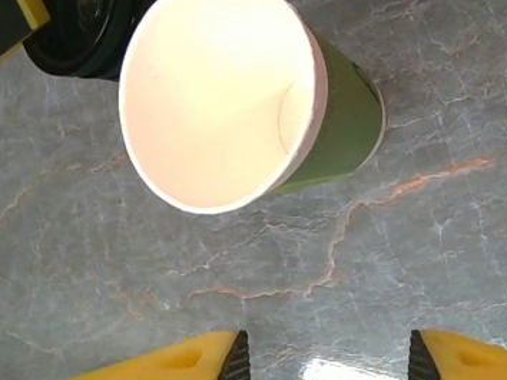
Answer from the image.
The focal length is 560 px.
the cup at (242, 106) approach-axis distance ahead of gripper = 19.6cm
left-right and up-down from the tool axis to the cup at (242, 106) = 4.3cm to the left / 3.5cm down
